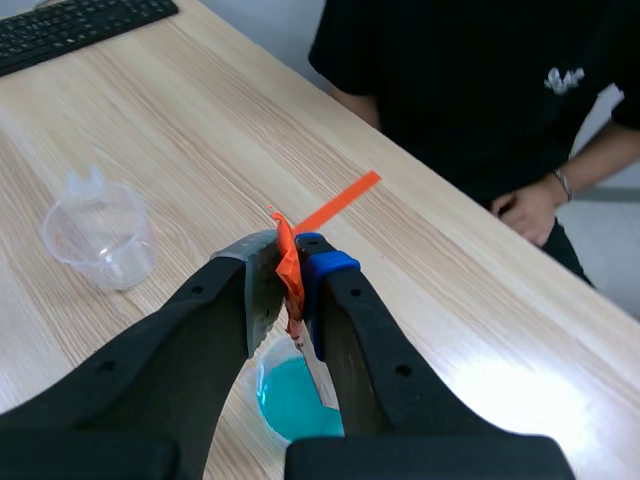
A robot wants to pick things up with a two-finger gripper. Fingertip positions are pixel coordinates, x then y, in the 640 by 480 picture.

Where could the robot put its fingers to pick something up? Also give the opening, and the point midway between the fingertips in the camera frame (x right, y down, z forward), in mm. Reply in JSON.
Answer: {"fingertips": [[109, 227], [157, 200]], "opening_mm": 55, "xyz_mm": [-205, -26, 415]}

